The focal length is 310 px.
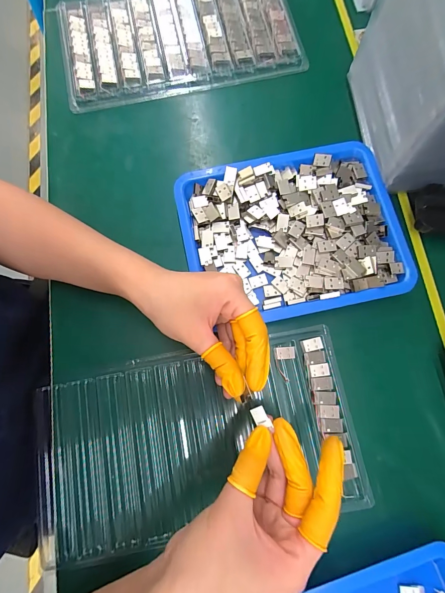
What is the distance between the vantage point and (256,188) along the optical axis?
1.047ft

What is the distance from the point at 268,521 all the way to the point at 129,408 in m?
0.16

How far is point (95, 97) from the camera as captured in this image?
375mm

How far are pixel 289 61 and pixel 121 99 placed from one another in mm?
214

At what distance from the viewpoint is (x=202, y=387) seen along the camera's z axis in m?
0.30

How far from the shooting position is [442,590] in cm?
25.5

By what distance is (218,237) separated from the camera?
32.0 centimetres

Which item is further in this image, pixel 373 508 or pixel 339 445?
pixel 373 508

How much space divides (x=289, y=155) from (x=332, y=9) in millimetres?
258

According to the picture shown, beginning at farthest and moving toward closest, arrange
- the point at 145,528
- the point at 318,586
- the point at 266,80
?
1. the point at 266,80
2. the point at 145,528
3. the point at 318,586

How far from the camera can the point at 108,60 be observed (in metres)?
0.38

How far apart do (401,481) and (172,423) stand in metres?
0.22

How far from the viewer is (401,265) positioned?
298mm

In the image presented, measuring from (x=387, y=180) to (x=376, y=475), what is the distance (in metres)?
0.29

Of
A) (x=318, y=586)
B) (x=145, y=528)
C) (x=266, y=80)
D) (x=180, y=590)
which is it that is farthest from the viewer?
(x=266, y=80)

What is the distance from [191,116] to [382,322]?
326 mm

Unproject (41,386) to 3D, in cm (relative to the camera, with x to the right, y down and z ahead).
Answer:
(-17.3, 8.6, 29.2)

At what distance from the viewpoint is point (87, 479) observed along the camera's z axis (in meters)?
0.29

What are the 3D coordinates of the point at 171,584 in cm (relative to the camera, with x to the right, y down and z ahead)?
(-2.9, 16.6, 17.6)

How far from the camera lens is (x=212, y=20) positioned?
39.7 centimetres

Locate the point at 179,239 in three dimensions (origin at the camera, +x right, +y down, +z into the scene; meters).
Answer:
(-0.048, -0.063, 0.336)

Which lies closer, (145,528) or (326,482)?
(326,482)
